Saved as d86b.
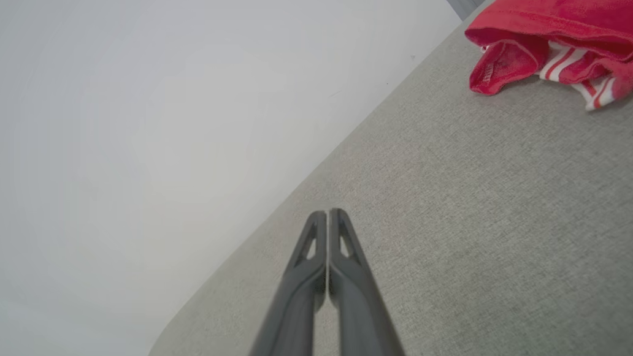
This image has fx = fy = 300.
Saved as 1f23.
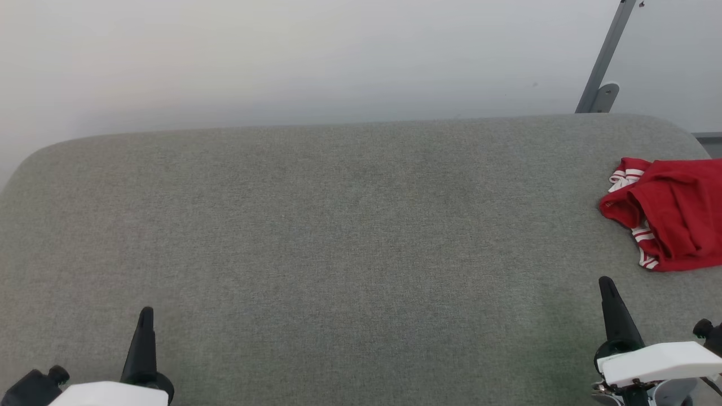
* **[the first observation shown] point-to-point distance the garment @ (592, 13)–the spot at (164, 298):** 898 mm
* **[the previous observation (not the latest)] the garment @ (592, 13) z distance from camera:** 172 mm
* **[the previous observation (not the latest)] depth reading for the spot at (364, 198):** 299 mm
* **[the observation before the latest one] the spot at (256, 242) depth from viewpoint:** 452 mm
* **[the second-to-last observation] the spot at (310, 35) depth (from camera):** 567 mm
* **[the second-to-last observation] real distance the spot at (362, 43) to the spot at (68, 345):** 995 mm
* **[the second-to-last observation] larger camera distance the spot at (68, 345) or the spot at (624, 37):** The spot at (68, 345)
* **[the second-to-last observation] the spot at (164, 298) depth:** 758 mm
